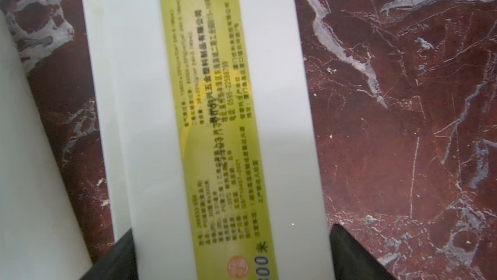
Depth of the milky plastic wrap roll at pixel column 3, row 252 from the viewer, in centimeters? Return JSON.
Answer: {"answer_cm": 11}
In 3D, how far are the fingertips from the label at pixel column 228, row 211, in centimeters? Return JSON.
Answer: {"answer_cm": 2}
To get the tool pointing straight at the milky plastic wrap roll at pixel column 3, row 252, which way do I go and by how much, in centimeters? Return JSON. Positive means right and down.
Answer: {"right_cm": -12, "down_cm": 2}
